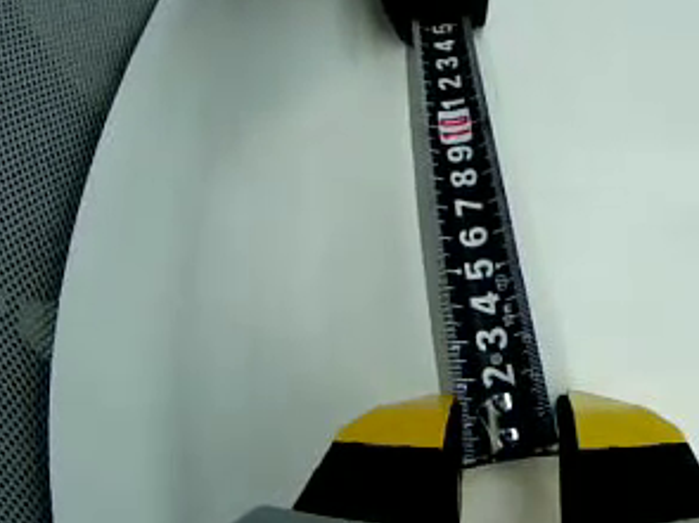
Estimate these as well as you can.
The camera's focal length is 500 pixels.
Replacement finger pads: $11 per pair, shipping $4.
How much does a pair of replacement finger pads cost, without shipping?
A pair of replacement finger pads costs $11.
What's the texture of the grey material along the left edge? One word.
Mesh
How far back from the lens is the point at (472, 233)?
141 mm
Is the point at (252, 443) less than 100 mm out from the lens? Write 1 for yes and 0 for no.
0
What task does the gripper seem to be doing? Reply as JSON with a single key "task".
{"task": "pulling out a measuring tape"}
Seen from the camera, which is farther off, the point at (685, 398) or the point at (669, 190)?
The point at (669, 190)
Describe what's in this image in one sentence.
A gripper with black and yellow fingers is at the end of a black measuring tape with white numbers, extended over a smooth white surface with grey mesh at the left edge.
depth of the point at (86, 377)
177 mm
